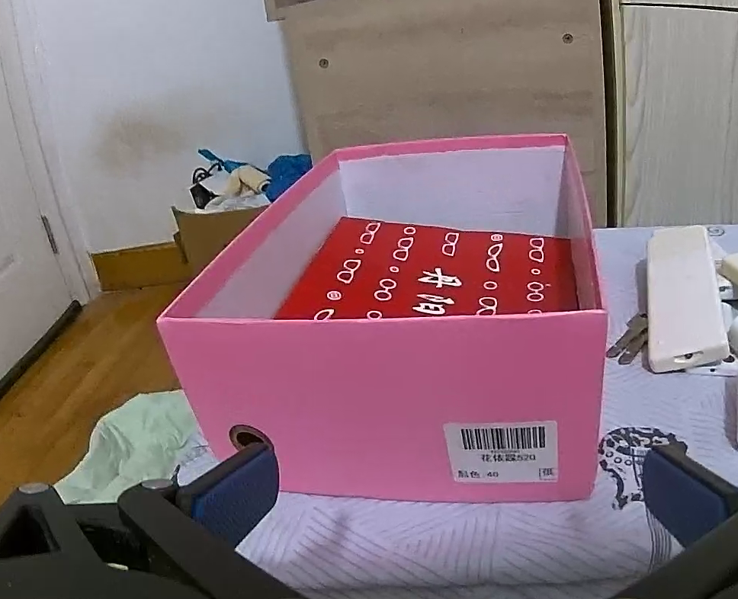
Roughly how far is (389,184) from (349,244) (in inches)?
2.65

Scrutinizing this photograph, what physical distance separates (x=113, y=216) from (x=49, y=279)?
0.827 ft

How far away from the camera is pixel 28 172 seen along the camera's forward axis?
1312 mm

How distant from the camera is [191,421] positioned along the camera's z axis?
0.90 meters

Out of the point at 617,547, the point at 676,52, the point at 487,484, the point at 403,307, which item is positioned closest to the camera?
the point at 617,547

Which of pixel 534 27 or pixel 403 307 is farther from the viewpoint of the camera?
pixel 534 27

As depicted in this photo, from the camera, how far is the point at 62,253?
1.45 metres

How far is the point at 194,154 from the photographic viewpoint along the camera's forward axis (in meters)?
1.33

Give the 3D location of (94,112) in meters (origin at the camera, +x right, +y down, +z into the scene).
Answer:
(-0.742, -0.492, 1.329)

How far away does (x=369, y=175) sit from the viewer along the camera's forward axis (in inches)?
18.95

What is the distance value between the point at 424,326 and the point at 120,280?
1.55 m

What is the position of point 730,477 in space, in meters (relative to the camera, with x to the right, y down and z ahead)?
(0.181, 0.091, 0.235)

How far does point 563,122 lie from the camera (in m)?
0.76

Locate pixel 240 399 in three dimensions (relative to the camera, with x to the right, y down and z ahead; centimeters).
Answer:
(-6.3, 4.7, 26.7)

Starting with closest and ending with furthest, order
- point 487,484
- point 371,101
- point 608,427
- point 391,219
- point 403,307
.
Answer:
point 487,484 → point 608,427 → point 403,307 → point 391,219 → point 371,101

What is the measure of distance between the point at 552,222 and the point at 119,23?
1.24 meters

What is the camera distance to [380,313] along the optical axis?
382 mm

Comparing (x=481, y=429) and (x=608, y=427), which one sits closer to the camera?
(x=481, y=429)

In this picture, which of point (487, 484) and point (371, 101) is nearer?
point (487, 484)

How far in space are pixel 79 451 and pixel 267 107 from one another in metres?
0.83

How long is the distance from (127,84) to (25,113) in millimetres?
326

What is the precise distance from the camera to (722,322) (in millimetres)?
303

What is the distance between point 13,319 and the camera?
48.91 inches
